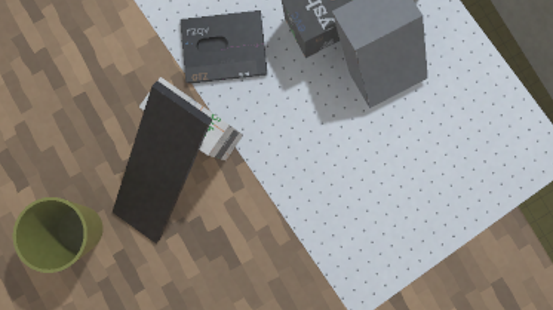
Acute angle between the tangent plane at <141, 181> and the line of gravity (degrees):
37
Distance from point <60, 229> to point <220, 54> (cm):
25
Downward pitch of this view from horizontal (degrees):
86
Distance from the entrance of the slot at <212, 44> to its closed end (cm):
1
